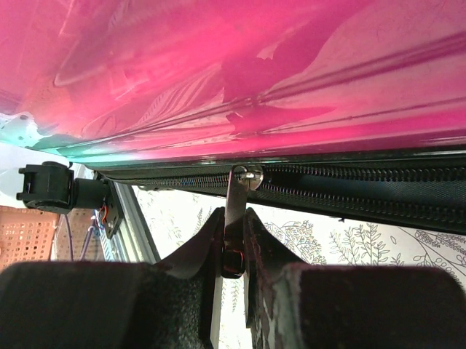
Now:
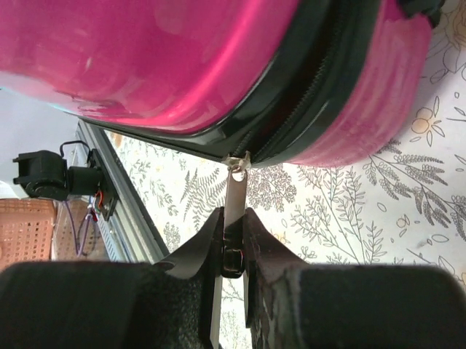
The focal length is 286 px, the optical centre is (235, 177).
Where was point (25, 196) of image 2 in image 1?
[27, 207]
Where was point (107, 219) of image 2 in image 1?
[110, 237]
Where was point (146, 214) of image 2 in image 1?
[151, 240]
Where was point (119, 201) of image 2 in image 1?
[123, 220]
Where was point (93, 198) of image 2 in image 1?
[97, 212]
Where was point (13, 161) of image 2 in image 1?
[19, 171]
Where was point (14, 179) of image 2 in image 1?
[18, 194]
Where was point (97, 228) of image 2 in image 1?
[99, 243]
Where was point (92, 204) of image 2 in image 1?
[95, 216]
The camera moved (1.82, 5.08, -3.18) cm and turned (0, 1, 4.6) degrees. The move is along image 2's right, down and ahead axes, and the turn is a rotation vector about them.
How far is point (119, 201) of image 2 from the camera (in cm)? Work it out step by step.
Same point in image 1: (123, 220)
Lens distortion: small
Without the rotation = (123, 220) rotated by (0, -1, -4.6) degrees = (121, 229)
Parallax in y = 229 - 201 = 28 px
Pixels from centre = 229 - 177 = 52 px
Depth = (focal length * move down - pixels from centre * move ahead) / parallax = (286 * 5.08 - 52 * (-3.18)) / 28 = (1452.88 - (-165.36)) / 28 = 1618.24 / 28 = 57.8 cm
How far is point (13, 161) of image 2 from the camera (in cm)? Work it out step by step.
Same point in image 1: (19, 171)
Lens distortion: small
Without the rotation = (19, 171) rotated by (0, -1, -4.6) degrees = (11, 189)
Parallax in y = 189 - 161 = 28 px
Pixels from centre = 189 - 177 = 12 px
Depth = (focal length * move down - pixels from centre * move ahead) / parallax = (286 * 5.08 - 12 * (-3.18)) / 28 = (1452.88 - (-38.16)) / 28 = 1491.04 / 28 = 53.3 cm
